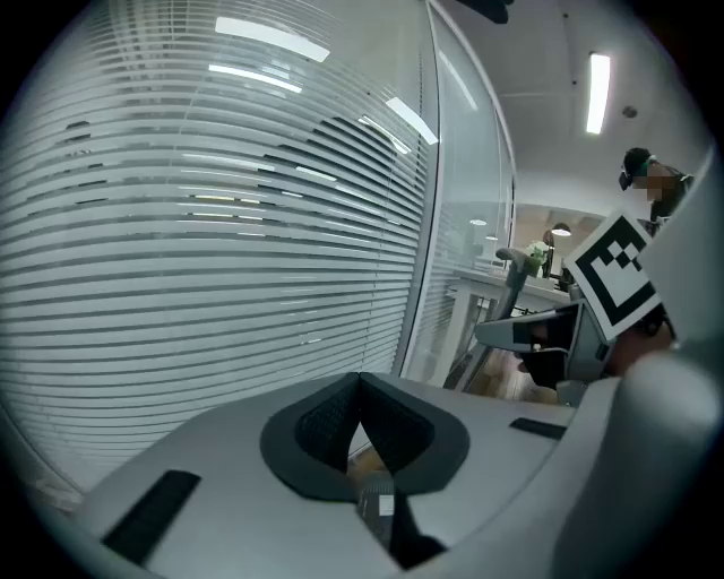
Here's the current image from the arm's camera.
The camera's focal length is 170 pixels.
| the spot at (279, 318) depth (from camera) | 23 cm. |
| the spot at (412, 188) observed depth | 34 cm. |
| depth diff the spot at (468, 217) - the spot at (241, 380) | 39 cm. |
| estimated depth of the spot at (499, 182) | 92 cm. |
| depth reading for the spot at (352, 143) | 22 cm. |
| Euclidean the spot at (352, 143)–the spot at (412, 188) | 18 cm. |
| distance camera to the spot at (234, 305) | 19 cm. |
